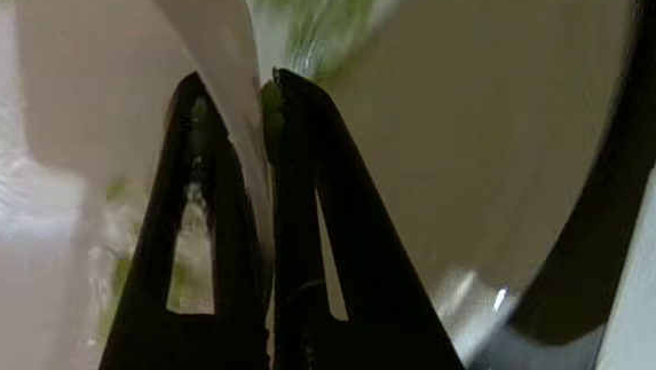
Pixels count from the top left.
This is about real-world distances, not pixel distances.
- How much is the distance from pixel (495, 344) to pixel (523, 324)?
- About 15 mm.
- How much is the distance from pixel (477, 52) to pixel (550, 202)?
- About 67 mm.
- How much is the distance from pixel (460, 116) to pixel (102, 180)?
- About 171 mm.
